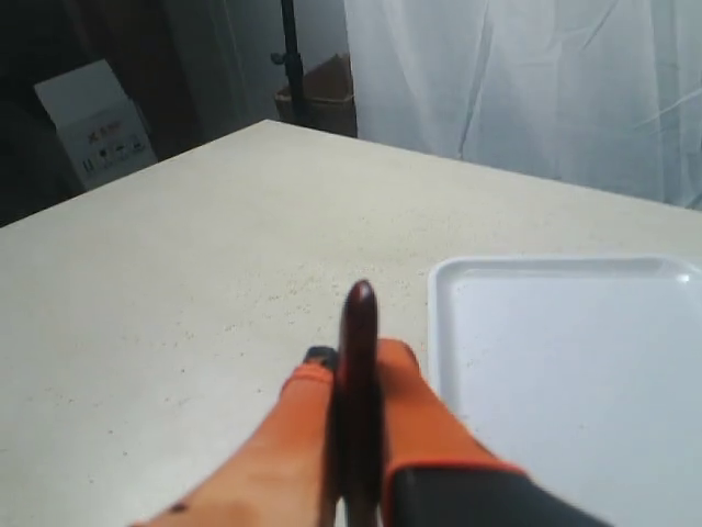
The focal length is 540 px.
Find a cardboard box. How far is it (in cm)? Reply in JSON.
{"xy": [101, 131], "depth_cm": 134.1}
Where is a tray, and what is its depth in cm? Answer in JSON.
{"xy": [566, 359], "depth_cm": 33.8}
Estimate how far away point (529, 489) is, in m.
0.065
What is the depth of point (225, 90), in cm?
160.4
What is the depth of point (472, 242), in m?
0.471
